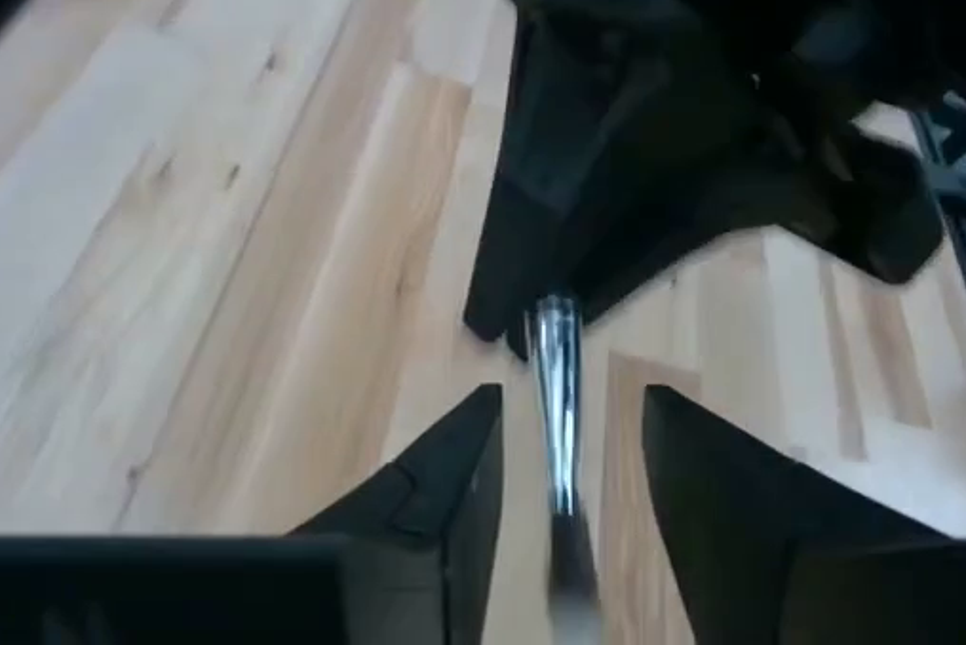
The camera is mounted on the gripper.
Please say distance from gripper finger tip until the thin silver-shafted makeup brush.
[a] 0.040m
[b] 0.027m
[b]
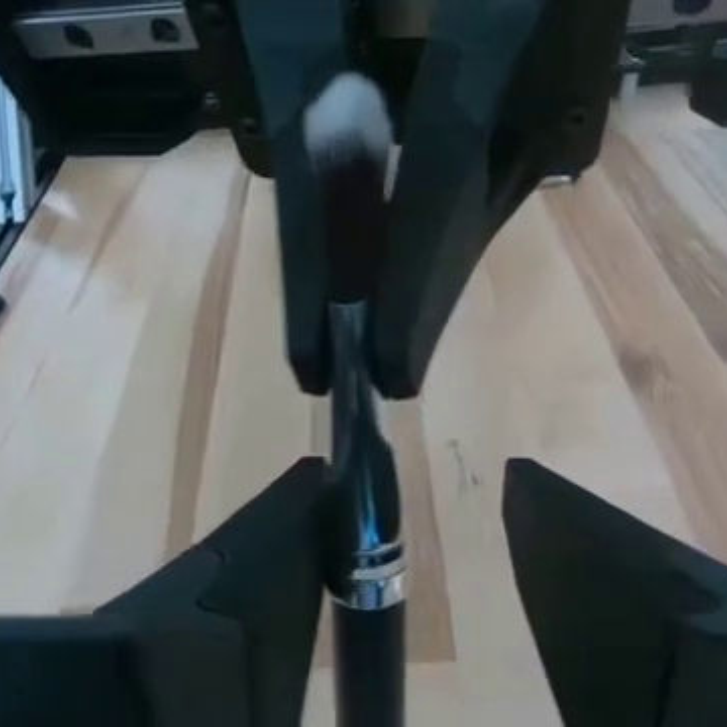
Please say distance from gripper finger tip until the slim makeup brush at pixel (344, 122).
[a] 0.100m
[b] 0.057m
[b]
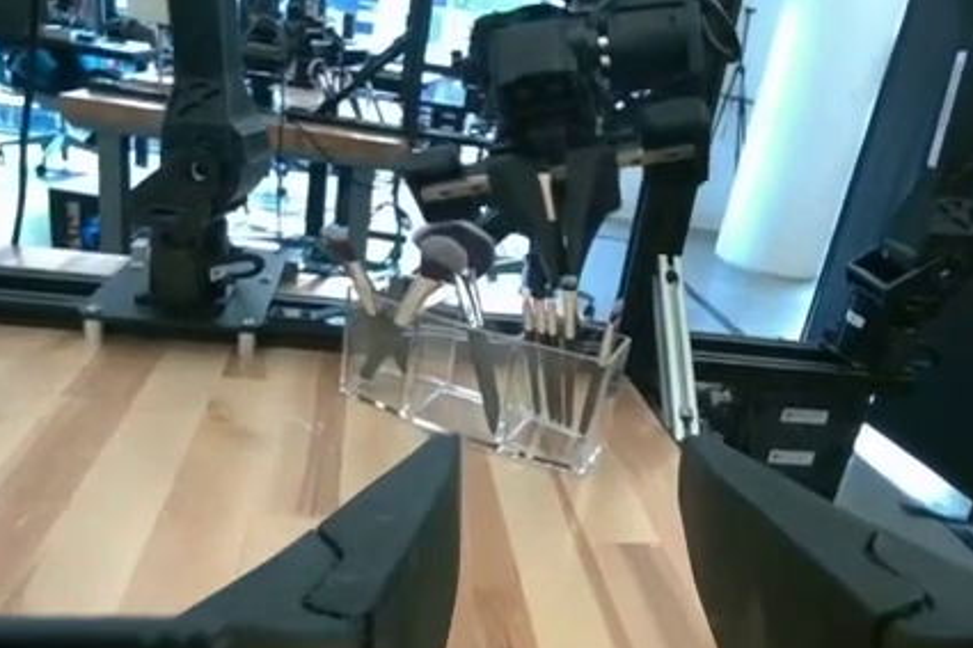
Please say distance from gripper finger tip until the makeup brush at pixel (362, 294).
[a] 0.234m
[b] 0.409m
[b]
